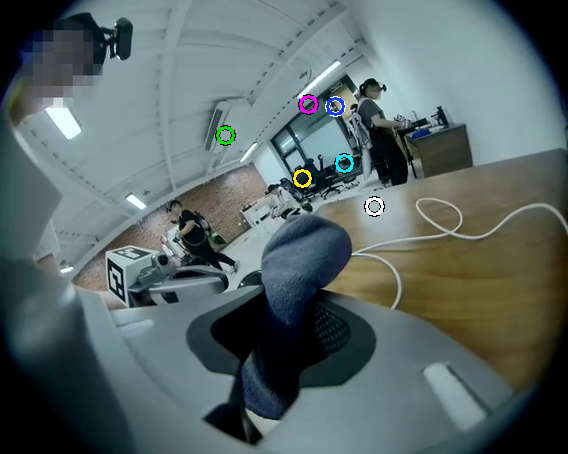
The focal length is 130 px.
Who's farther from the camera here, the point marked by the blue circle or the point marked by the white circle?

The point marked by the blue circle

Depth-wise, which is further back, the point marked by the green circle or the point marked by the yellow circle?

The point marked by the yellow circle

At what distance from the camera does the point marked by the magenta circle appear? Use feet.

11 feet

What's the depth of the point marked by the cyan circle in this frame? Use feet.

12 feet

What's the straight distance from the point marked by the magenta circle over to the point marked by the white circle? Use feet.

15 feet

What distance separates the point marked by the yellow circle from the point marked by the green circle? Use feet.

9 feet

